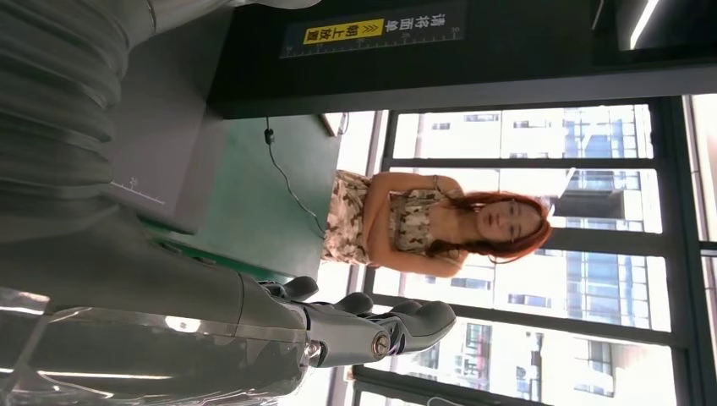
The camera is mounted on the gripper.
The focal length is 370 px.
What's the range from the camera to the person at (422, 223)? Round it.
=> 1.2 m
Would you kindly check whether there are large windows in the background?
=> Yes, there are.
depth from camera for the spot at (486, 372)
Round it.
=> 2.7 m
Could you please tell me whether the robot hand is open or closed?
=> Mostly open
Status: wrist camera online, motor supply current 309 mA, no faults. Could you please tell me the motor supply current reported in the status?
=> The reported motor supply current is 309 mA.
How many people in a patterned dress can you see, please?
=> There is one person in a patterned dress.
For this image, determine the depth of the spot at (578, 163). Round it.
=> 2.9 m
